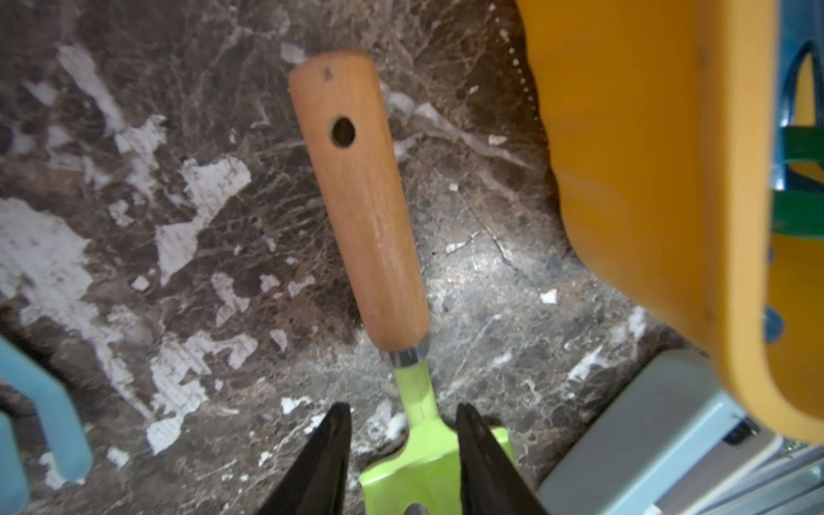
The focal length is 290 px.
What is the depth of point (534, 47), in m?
0.081
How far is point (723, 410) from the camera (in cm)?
11.3
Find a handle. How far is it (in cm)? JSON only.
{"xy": [333, 84], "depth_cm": 6.7}
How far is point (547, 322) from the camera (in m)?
0.125
